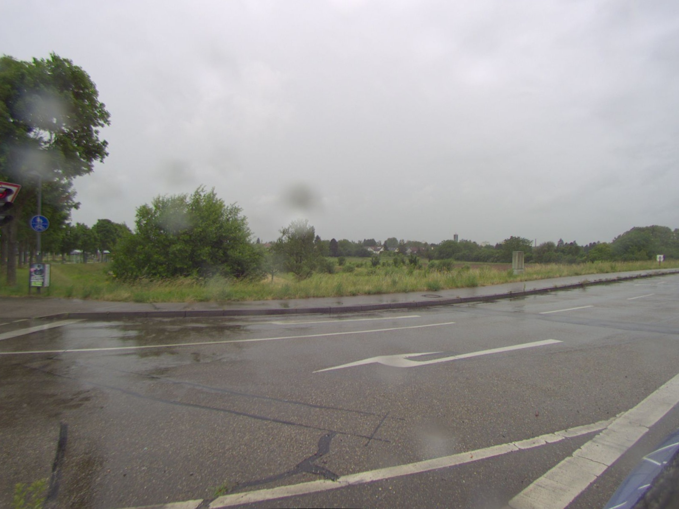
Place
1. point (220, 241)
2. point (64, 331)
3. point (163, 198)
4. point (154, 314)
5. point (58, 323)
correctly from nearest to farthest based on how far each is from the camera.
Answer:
point (64, 331) → point (58, 323) → point (154, 314) → point (220, 241) → point (163, 198)

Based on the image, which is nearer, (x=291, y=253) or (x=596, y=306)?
(x=596, y=306)

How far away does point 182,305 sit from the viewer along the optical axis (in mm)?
11773

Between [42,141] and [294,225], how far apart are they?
31.7 metres

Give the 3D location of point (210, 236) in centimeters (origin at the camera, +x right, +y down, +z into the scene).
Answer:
(-681, -94, 2188)

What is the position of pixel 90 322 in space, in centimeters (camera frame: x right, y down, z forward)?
(-598, 157, 981)

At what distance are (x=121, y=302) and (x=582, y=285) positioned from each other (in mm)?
19617

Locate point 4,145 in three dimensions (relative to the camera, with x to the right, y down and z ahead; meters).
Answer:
(-12.36, -3.87, 14.86)

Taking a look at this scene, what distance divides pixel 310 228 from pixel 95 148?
1187 inches

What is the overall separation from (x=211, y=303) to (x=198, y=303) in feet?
1.87

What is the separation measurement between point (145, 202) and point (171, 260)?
5704 millimetres

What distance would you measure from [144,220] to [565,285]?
2087 centimetres

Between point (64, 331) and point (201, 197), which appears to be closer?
point (64, 331)

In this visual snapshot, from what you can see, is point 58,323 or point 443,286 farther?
point 443,286

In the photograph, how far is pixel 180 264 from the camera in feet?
66.0

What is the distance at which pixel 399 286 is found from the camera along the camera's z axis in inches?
642

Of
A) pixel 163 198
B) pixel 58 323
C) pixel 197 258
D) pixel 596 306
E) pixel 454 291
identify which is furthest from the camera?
pixel 163 198

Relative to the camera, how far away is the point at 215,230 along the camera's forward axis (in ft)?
73.2

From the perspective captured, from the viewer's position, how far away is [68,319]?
10.5m

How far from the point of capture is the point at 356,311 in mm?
12289

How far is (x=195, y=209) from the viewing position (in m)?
23.6

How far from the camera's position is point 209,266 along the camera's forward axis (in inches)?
916

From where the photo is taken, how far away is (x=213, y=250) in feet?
70.6
